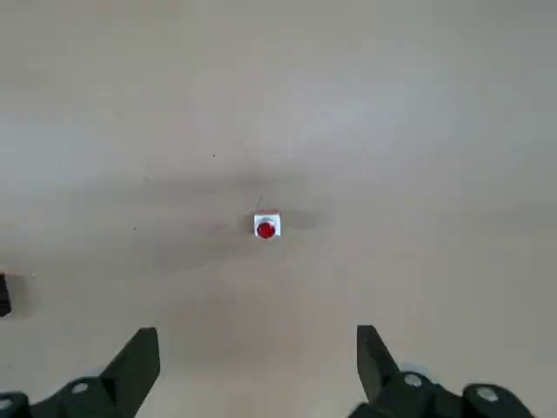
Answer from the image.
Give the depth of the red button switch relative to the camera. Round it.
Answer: Approximately 0.50 m.
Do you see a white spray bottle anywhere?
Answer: No.
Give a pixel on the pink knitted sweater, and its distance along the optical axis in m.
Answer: I can't spot any pink knitted sweater.
